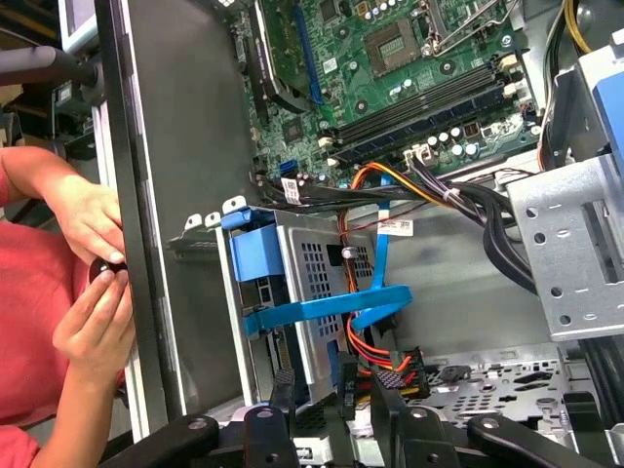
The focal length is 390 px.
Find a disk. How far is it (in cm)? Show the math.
Location: (255, 259)
Opposite edges: (232, 257), (280, 249)
Size in the image = √((280 − 232)² + (257 − 249)²) = 49 px
Actual size ≈ 2.8 cm
Depth = focal length × actual size ÷ size in the image = 390 × 2.8 ÷ 49 = 22.3 cm
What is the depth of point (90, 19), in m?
0.546
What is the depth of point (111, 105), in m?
0.263
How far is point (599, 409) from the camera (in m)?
0.142
